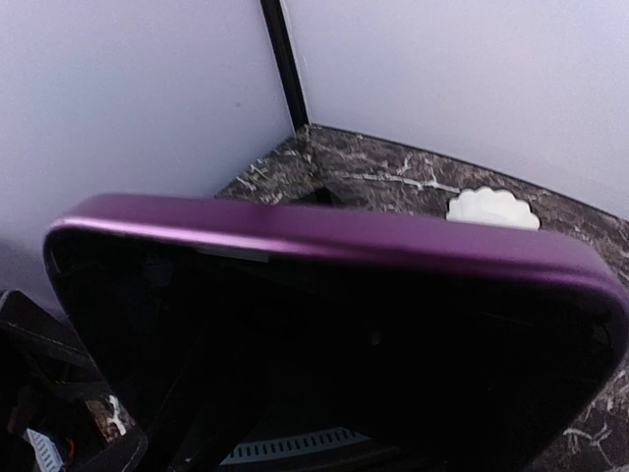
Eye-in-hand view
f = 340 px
Input: I'm checking: the spot at pixel 62,56 further than 29 inches from the camera?
A: Yes
B: No
Output: B: No
Input: I'm checking: the spot at pixel 272,40 further than 34 inches from the camera?
A: No
B: Yes
Output: A: No
Input: I'm checking: the spot at pixel 577,152 further than 7.4 inches from the camera?
A: Yes
B: No
Output: A: Yes
